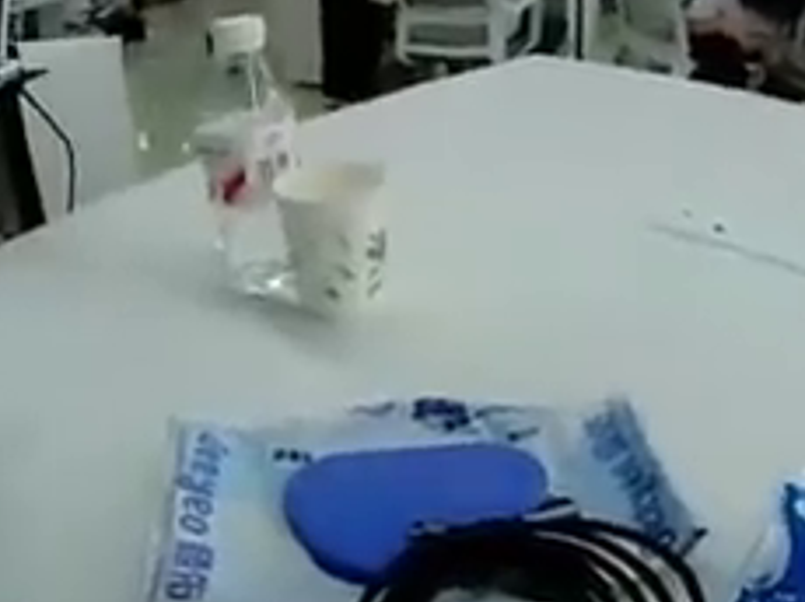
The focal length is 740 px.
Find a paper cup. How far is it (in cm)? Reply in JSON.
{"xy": [327, 204], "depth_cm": 39.9}
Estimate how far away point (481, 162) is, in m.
0.695
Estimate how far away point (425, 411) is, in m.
0.357
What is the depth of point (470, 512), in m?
0.295
